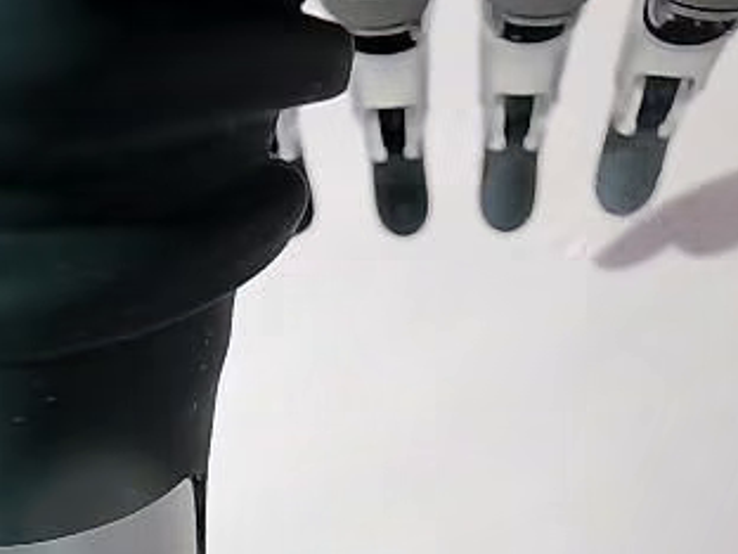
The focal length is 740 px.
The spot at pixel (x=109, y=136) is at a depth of 1.9 in.
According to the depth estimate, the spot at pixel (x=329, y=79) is 2.6 in from the camera.
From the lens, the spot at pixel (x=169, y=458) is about 2.4 in away.
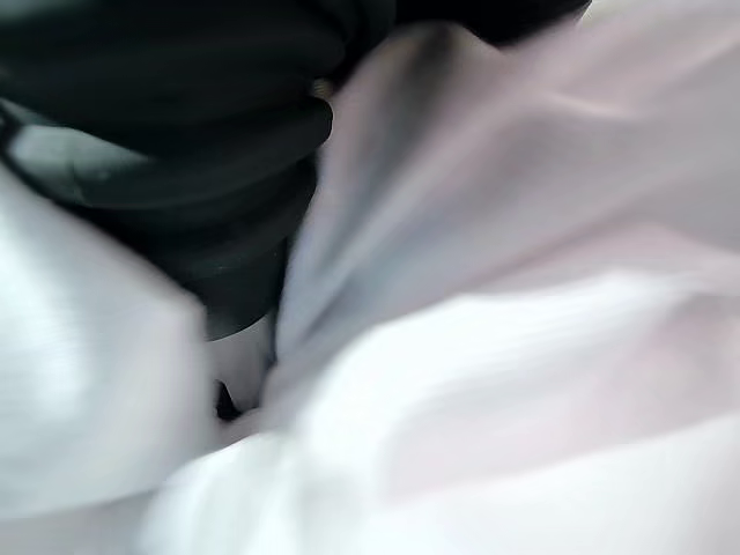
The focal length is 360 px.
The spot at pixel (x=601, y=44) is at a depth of 2.7 in.
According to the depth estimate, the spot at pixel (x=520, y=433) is 2.5 in from the camera.
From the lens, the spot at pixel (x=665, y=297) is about 2.6 in away.
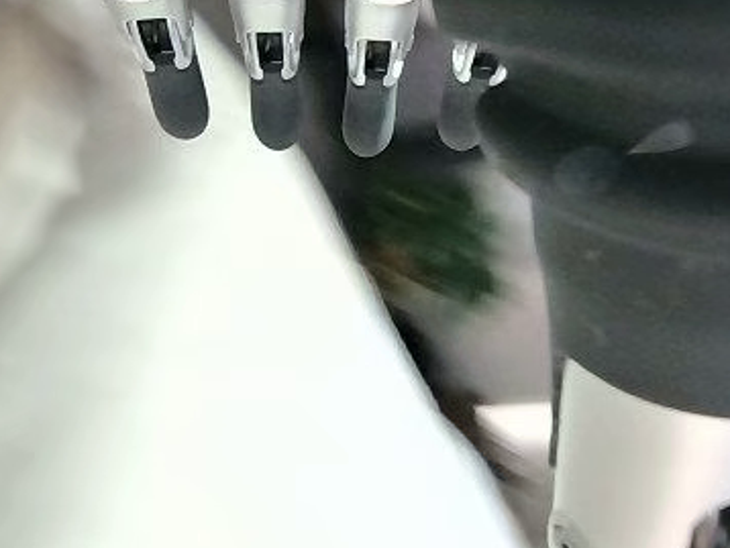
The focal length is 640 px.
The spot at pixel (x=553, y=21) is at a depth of 2.0 in.
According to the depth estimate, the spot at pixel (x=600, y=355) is 2.6 in from the camera.
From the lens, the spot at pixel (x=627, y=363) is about 2.6 in away.
